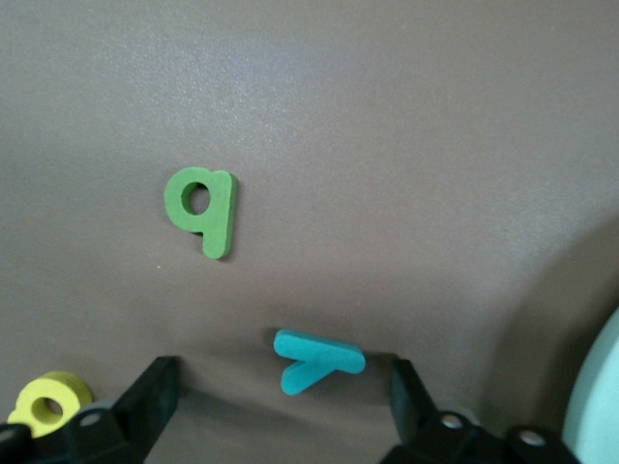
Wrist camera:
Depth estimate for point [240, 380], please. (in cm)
Around 14.8cm.
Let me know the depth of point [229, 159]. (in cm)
Roughly 14.4cm.
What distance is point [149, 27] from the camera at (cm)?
It's roughly 14.2cm from the lens.
